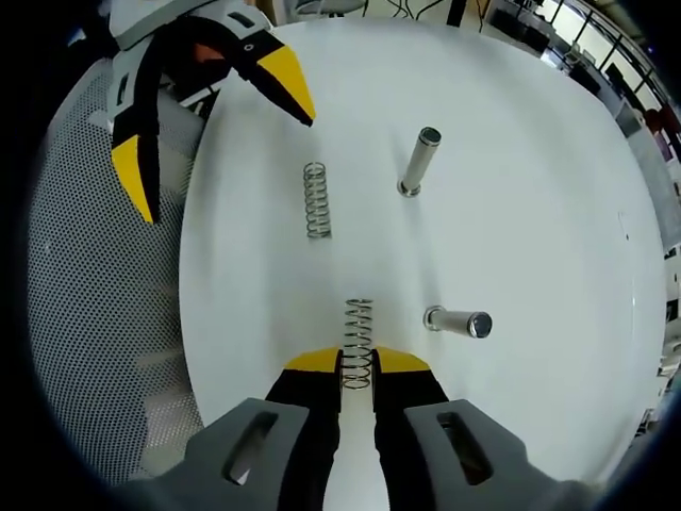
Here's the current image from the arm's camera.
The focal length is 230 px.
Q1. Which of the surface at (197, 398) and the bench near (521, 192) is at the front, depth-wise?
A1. surface at (197, 398)

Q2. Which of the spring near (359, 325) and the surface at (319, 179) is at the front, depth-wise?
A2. spring near (359, 325)

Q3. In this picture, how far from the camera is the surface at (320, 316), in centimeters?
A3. 13.7

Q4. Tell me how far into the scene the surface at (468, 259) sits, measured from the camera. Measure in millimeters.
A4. 143

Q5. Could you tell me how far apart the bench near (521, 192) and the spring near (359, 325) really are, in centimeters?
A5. 18.1

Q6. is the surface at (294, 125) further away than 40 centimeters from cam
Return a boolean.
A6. false

